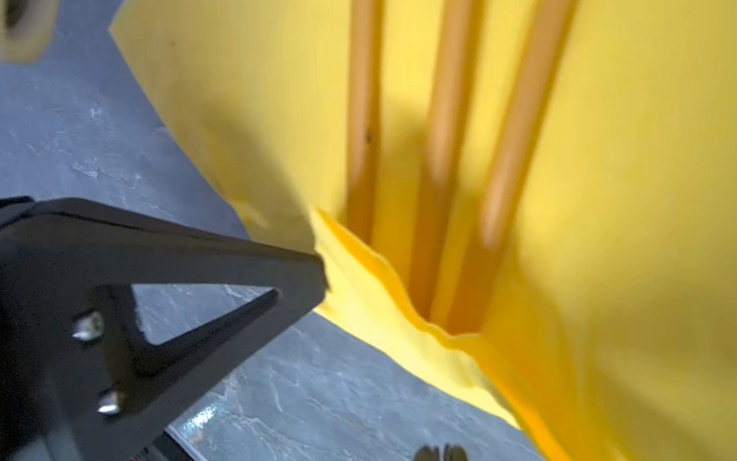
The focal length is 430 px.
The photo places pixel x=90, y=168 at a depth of 28 cm.
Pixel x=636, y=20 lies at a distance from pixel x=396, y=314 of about 8 cm.
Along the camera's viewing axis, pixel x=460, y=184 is 11 cm out.
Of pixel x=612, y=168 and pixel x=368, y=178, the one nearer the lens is pixel x=612, y=168.
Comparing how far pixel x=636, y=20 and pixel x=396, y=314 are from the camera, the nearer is pixel x=636, y=20.
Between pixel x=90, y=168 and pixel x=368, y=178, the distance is 22 cm.
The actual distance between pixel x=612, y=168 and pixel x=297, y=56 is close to 9 cm.
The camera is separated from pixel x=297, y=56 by 13 cm.
